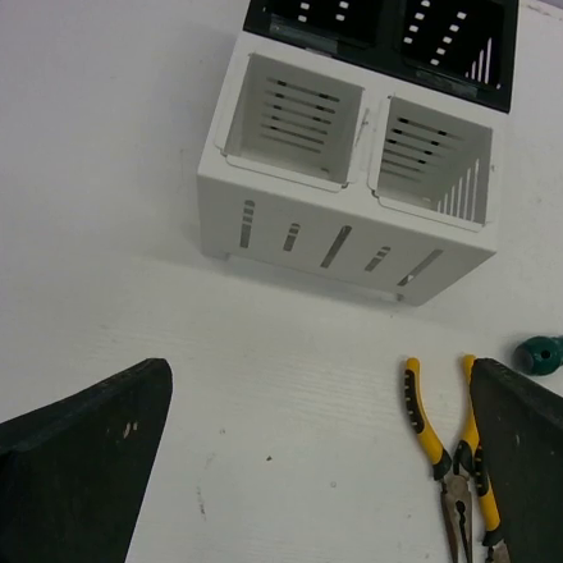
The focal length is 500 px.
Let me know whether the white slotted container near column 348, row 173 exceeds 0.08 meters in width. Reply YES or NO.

YES

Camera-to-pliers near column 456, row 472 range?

about 0.388 meters

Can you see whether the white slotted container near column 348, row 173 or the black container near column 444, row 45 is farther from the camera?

the black container

